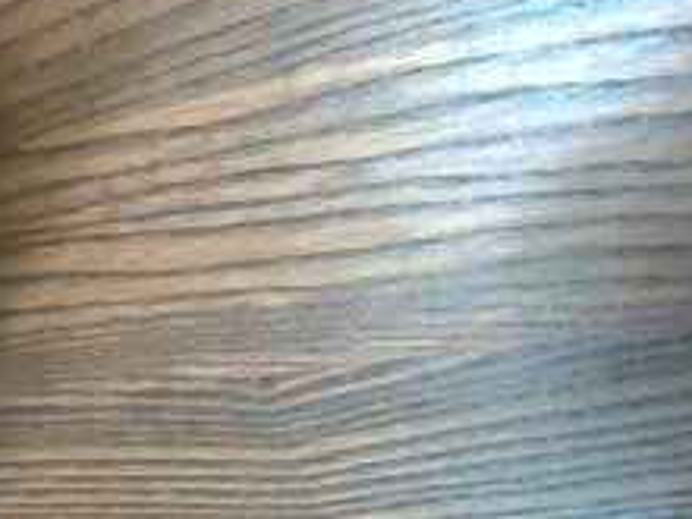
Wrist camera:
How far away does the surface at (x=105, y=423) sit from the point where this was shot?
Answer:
Looks like 0.280 metres.
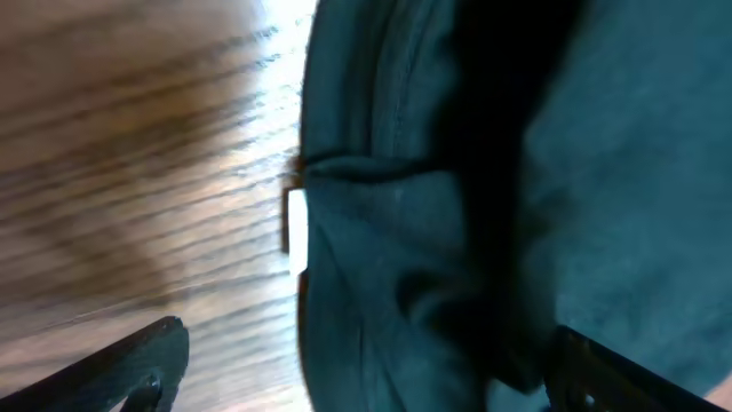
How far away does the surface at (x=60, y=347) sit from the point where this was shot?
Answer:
Looks like 0.096 metres.
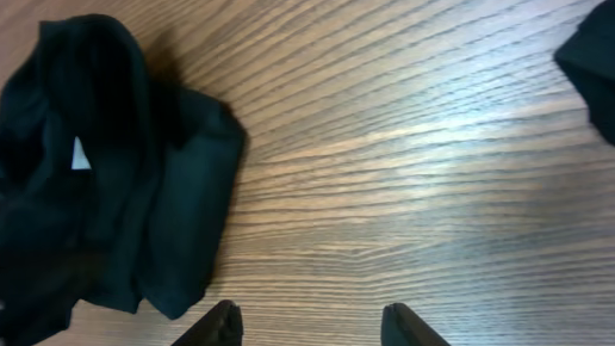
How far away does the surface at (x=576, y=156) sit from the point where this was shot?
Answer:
Looks like 0.195 metres.
